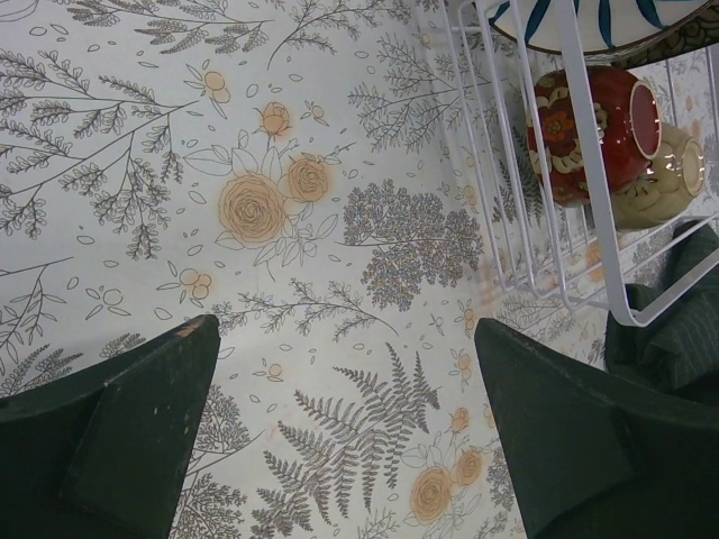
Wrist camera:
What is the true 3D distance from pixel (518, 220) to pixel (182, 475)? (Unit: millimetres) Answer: I get 335 millimetres.
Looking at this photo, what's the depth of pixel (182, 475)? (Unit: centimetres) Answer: It's roughly 12.1 centimetres from the lens.
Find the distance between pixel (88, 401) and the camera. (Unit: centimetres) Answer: Approximately 7.7 centimetres.
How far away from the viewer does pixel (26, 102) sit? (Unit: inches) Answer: Roughly 7.6 inches.
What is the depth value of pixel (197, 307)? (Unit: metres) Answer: It's roughly 0.231 metres from the lens.
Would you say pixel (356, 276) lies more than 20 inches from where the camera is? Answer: No.
